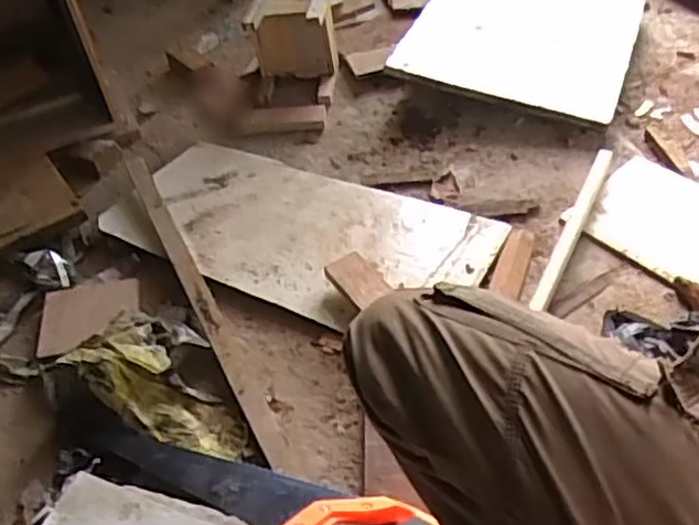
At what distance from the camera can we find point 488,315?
0.539m

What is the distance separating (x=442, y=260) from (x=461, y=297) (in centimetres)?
44.1

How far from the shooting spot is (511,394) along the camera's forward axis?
495mm

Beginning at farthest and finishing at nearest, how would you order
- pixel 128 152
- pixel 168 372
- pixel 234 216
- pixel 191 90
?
pixel 191 90, pixel 128 152, pixel 234 216, pixel 168 372

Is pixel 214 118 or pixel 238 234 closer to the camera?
pixel 238 234

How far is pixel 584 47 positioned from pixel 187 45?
0.773m

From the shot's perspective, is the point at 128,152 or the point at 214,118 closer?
the point at 128,152

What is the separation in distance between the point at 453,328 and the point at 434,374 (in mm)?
37

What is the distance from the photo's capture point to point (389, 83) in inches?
51.27

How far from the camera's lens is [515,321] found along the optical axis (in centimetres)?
52.7

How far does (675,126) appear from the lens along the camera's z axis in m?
1.234

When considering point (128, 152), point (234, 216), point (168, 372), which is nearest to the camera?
point (168, 372)

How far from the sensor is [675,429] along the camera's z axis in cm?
44.2

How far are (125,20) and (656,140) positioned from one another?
111.2 cm

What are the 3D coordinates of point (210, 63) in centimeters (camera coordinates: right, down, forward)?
(-26.0, -37.2, 138.2)

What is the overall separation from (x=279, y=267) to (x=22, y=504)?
419 mm

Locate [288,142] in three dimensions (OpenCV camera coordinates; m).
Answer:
(-0.103, -0.201, 1.245)

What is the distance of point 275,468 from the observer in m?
0.795

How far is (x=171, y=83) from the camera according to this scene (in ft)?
4.539

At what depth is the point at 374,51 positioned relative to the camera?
1387mm

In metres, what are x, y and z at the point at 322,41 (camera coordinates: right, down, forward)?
(-0.046, -0.377, 1.264)

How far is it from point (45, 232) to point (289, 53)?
514mm

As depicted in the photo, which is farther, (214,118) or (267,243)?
(214,118)
